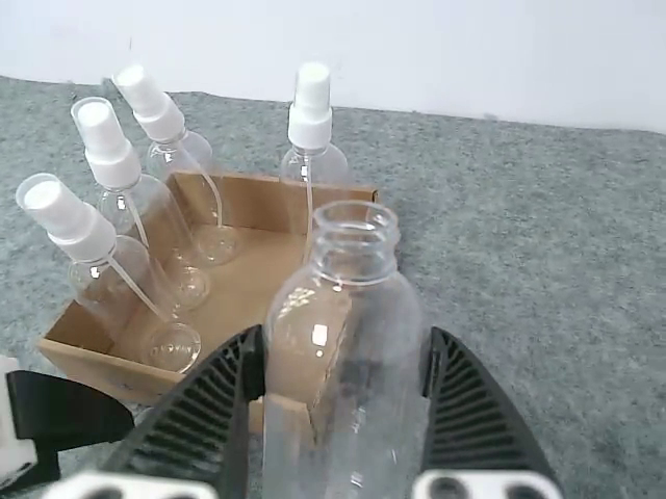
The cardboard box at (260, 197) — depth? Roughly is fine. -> 35cm
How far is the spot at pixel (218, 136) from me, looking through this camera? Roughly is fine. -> 51cm
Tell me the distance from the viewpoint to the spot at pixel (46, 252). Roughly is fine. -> 40cm
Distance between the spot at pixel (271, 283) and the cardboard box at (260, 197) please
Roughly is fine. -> 6cm
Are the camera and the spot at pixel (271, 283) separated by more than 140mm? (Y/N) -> Y
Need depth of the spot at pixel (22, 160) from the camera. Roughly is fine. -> 50cm
